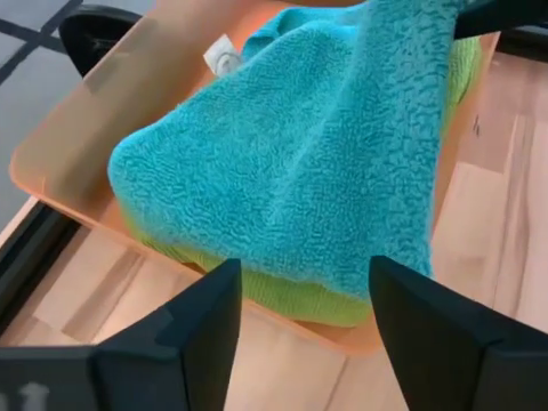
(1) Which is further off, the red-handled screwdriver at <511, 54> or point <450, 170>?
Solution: No red-handled screwdriver in view, so I can't say.
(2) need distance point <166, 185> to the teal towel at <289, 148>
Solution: Best guess: 0.054 meters.
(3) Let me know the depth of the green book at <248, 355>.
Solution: I can't tell, because I don't see any green book.
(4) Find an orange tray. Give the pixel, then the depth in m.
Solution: <50, 148>, 0.176 meters
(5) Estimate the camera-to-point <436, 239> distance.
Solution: Maybe 0.208 meters.
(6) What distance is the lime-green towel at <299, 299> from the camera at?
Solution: Roughly 0.149 meters from the viewpoint.
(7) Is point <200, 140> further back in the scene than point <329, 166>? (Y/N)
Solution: Y
